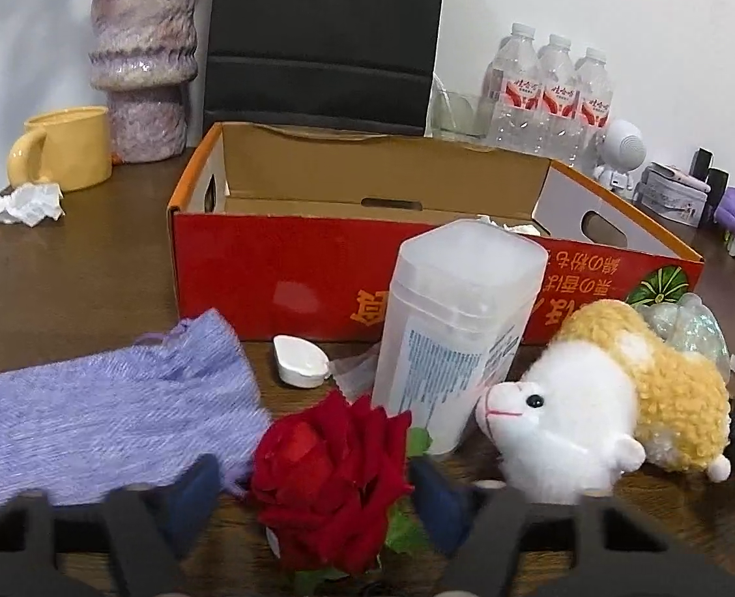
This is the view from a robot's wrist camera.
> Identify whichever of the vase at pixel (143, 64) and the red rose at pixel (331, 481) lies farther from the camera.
The vase.
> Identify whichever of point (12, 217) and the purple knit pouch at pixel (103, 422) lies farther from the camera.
Point (12, 217).
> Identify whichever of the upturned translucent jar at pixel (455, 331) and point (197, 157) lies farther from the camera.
Point (197, 157).
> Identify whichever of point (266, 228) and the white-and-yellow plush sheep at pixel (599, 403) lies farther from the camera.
Point (266, 228).
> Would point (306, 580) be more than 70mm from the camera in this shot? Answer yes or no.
Yes.
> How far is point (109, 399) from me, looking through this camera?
17.4cm.
